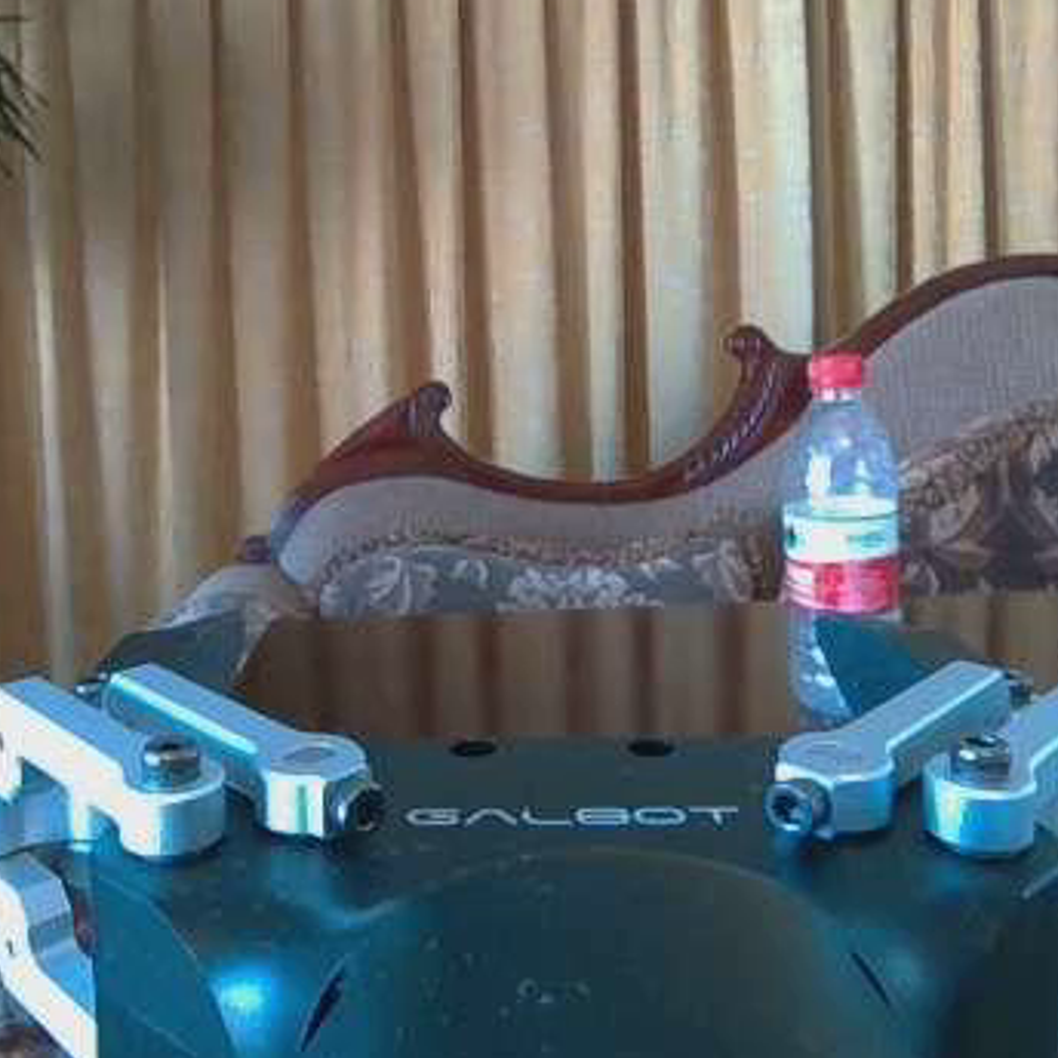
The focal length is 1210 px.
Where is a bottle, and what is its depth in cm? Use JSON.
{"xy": [841, 478], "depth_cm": 69.2}
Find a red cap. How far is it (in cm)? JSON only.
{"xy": [831, 376], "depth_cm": 70.6}
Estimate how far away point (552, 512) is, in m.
2.057
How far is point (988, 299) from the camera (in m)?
2.102
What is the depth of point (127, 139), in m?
2.605
